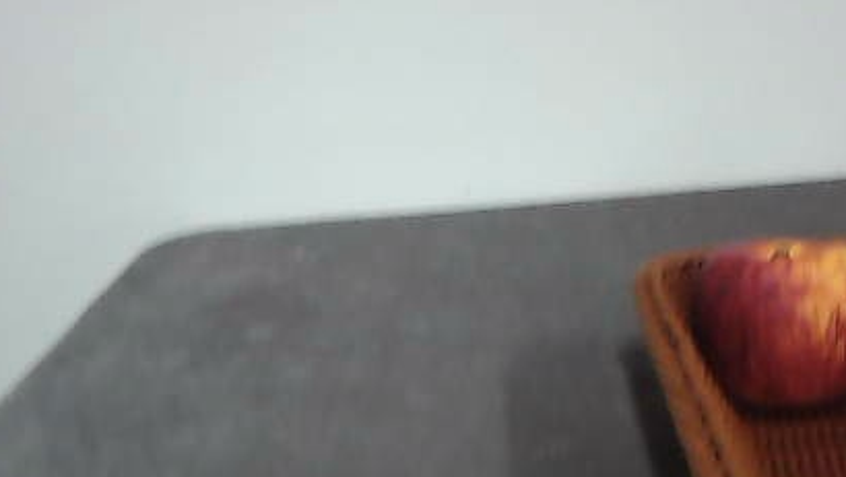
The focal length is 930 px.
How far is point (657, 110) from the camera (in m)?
0.703
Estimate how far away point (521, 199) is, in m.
0.740
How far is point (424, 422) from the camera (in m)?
0.453
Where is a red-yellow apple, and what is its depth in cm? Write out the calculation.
Pixel: (787, 310)
Edges: (784, 240), (784, 405)
Apparent size = 405 - 240 = 165 px
Actual size ≈ 6.9 cm
Distance = focal length × actual size / apparent size = 930 × 6.9 / 165 = 38.9 cm
